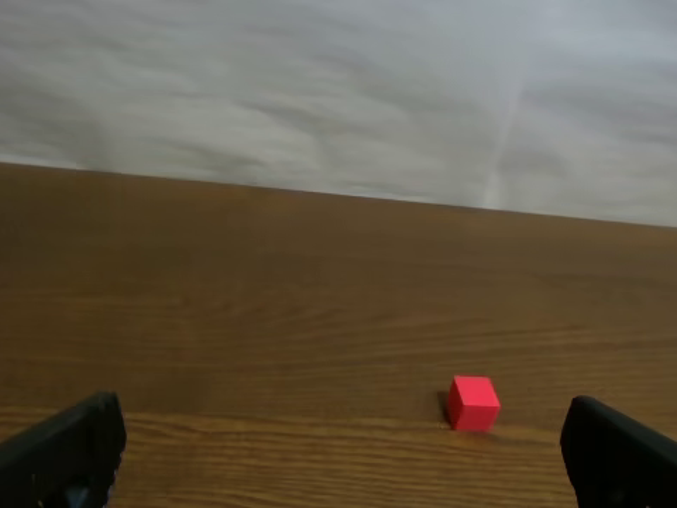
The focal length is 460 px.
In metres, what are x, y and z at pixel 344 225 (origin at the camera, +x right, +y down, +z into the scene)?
(0.008, -0.036, 0.567)

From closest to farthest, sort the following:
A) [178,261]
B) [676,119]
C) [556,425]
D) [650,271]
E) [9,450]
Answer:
[9,450]
[556,425]
[178,261]
[650,271]
[676,119]

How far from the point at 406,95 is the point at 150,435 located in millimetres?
483

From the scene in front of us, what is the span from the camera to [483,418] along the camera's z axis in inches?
12.15

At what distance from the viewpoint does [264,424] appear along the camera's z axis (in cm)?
29.9

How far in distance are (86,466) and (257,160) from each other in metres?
0.56

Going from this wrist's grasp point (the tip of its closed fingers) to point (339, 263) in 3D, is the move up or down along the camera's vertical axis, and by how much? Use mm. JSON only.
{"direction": "up", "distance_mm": 26}

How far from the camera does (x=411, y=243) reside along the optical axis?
21.48 inches

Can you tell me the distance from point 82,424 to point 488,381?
11.37 inches

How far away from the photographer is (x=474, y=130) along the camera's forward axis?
0.61m

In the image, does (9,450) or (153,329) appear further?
(153,329)

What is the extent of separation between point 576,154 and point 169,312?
56.5cm

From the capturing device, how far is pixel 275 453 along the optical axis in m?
0.28

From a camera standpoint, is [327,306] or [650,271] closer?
[327,306]

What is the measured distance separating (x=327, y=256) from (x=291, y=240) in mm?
49

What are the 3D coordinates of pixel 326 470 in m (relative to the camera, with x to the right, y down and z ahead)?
(-0.007, 0.131, 0.274)

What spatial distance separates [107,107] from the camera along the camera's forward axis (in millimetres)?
575

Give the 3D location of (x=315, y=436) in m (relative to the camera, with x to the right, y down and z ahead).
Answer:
(-0.015, 0.118, 0.295)

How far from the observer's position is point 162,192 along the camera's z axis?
0.58 metres

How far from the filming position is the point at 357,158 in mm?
625

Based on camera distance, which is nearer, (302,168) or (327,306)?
(327,306)

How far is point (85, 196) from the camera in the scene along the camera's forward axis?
0.55m

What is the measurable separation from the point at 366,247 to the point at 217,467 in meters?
0.30

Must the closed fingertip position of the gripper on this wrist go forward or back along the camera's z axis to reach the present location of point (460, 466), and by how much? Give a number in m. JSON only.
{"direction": "forward", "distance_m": 0.192}

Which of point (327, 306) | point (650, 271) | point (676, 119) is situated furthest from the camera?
point (676, 119)

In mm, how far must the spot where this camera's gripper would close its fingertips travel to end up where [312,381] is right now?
246

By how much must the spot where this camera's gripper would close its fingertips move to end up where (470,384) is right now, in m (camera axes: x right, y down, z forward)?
(0.092, 0.055, 0.222)
